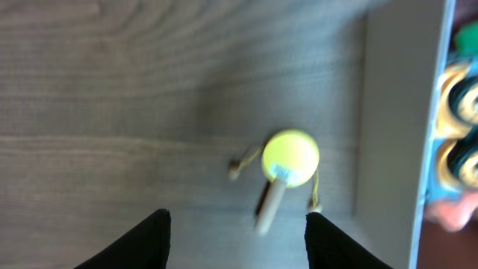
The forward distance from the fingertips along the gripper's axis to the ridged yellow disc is 11.8 cm.
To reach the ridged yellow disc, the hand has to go right.
